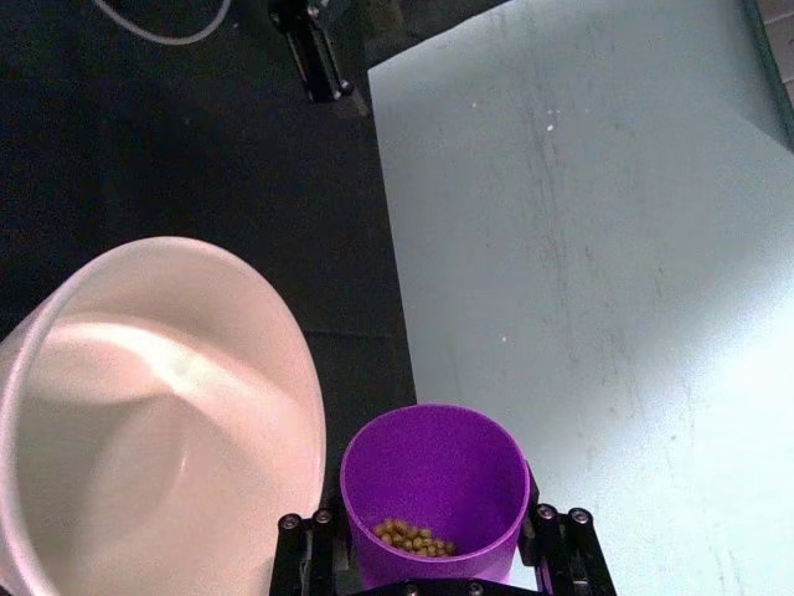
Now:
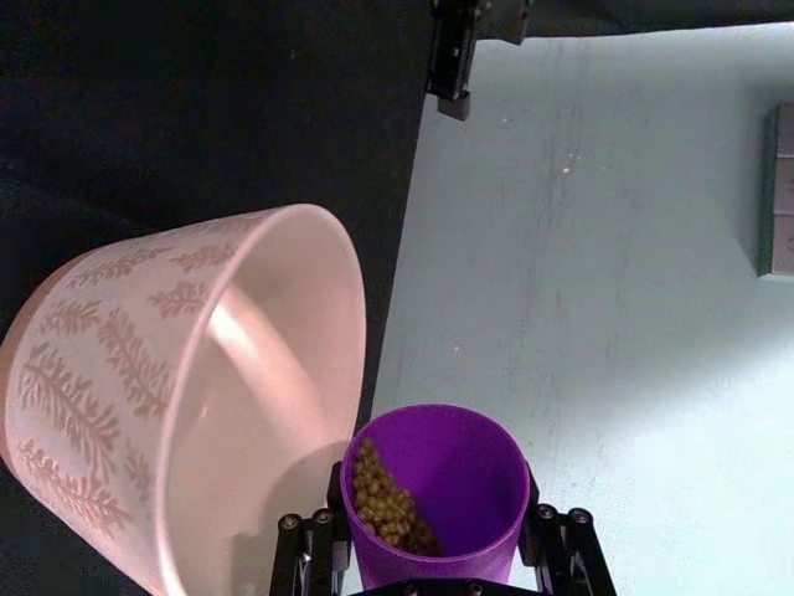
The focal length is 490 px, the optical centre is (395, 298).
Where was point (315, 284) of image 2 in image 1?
[236, 313]
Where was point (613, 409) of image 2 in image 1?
[686, 345]
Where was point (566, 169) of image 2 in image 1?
[550, 127]
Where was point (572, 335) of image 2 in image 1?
[615, 285]
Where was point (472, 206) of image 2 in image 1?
[471, 197]
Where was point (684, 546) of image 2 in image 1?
out of view
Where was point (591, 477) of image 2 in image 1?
[689, 427]
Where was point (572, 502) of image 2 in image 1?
[678, 456]
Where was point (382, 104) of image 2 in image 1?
[319, 134]
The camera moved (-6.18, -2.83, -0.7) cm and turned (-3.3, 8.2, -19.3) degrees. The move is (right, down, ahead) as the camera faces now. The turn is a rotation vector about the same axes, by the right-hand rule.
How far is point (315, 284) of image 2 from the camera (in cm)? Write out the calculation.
In image 1: (236, 313)
Lens distortion: small
With the camera's turn undone = (236, 313) rotated by (3.3, -8.2, 19.3) degrees = (164, 216)
Disparity in x = 164 - 315 = -151 px
Pixels from centre = 164 - 395 = -231 px
Depth = (focal length × move right - pixels from centre × move ahead) / disparity = (490 × (-6.18) - (-231) × (-0.7)) / (-151) = (-3028.2 - 161.7) / (-151) = -3189.9 / (-151) = 21.1 cm
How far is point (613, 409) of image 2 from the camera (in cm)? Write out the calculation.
In image 1: (686, 345)
Lens distortion: small
With the camera's turn undone = (686, 345) rotated by (3.3, -8.2, 19.3) degrees = (573, 390)
Disparity in x = 573 - 613 = -40 px
Pixels from centre = 573 - 395 = 178 px
Depth = (focal length × move right - pixels from centre × move ahead) / disparity = (490 × (-6.18) - 178 × (-0.7)) / (-40) = (-3028.2 - (-124.6)) / (-40) = -2903.6 / (-40) = 72.6 cm
